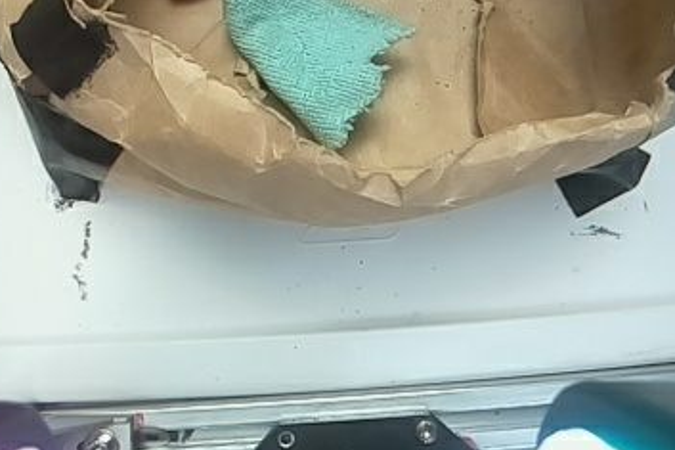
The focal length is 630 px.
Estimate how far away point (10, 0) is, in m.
0.185
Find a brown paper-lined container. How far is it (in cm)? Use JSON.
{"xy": [557, 20], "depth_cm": 29.4}
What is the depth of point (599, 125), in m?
0.167
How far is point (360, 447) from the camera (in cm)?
26.8
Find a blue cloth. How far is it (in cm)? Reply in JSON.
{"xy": [310, 43], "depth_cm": 27.3}
